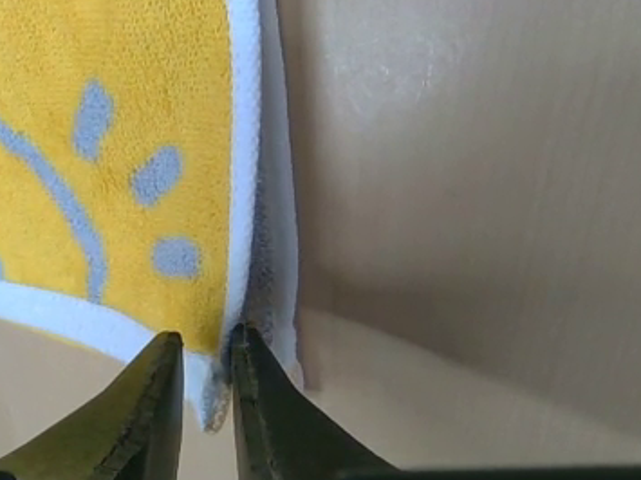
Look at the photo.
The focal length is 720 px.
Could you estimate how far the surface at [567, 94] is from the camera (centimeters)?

approximately 11.1 cm

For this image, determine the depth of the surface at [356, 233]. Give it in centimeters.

approximately 14.2 cm

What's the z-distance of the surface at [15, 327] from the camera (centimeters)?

approximately 22.7 cm

